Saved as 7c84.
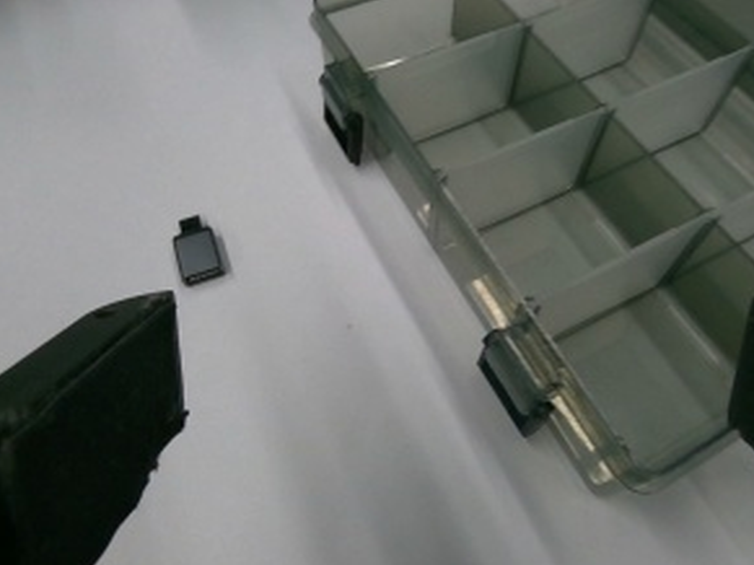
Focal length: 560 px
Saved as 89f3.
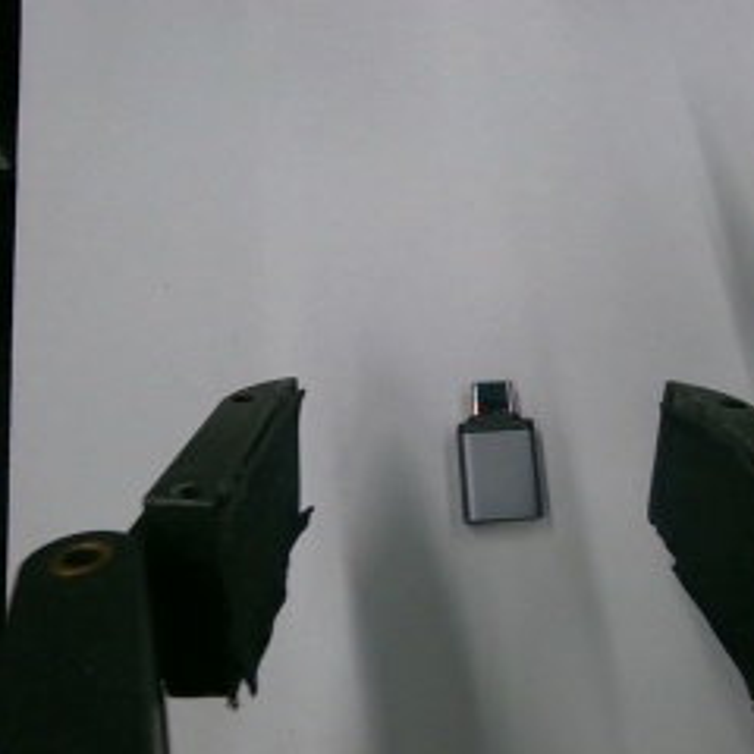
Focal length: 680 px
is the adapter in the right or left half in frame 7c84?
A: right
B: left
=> B
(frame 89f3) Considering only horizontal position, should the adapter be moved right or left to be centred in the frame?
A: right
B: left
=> B
